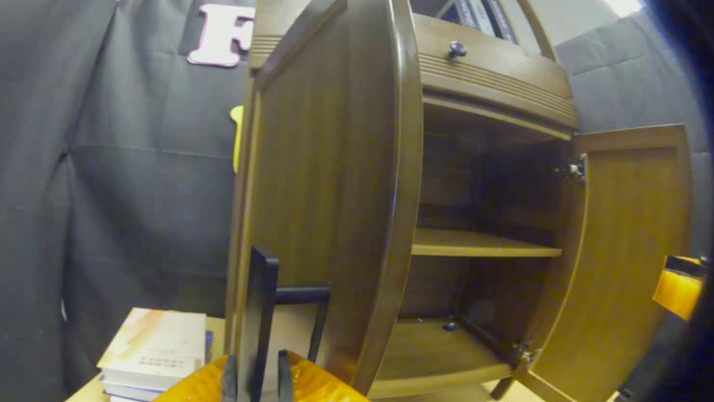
Depth reading at the spot at pixel (190, 54) in metres? A rough figure will do. Digits only. Answer: 0.88
What's the range from the camera to the spot at pixel (163, 343) in metres? A rough figure will do. Digits only. Answer: 0.42
How far into the scene is the spot at pixel (456, 126), counting from the camera in metres? A rough figure will do. Digits only. Answer: 0.58
